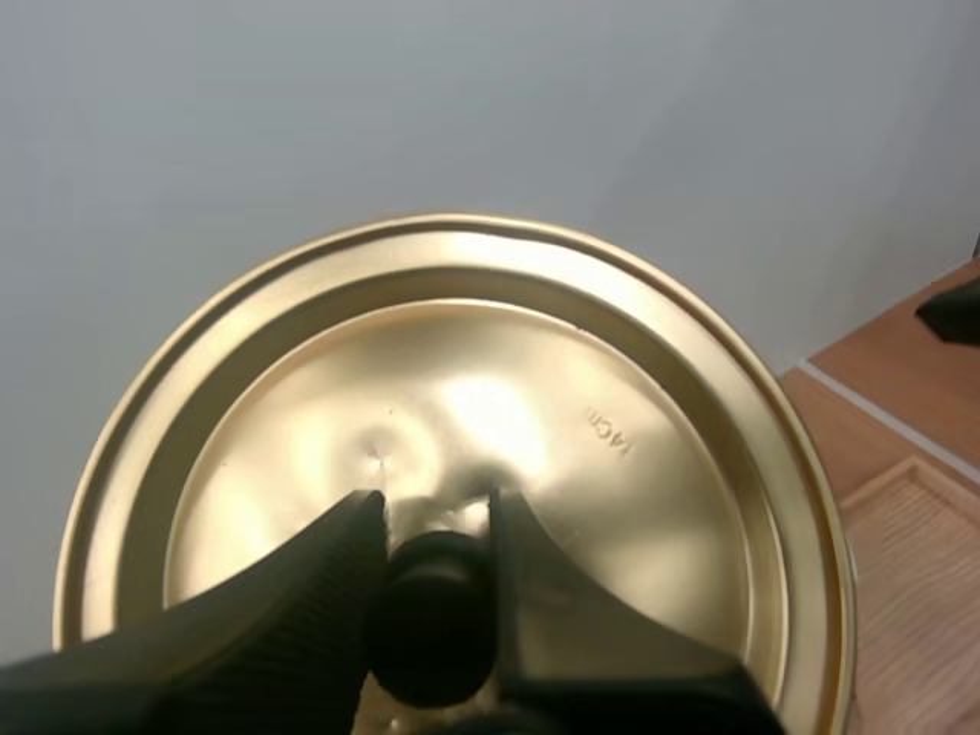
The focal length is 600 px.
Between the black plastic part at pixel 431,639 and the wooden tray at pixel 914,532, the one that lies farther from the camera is the wooden tray.
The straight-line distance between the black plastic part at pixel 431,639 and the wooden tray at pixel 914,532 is 50.2cm.
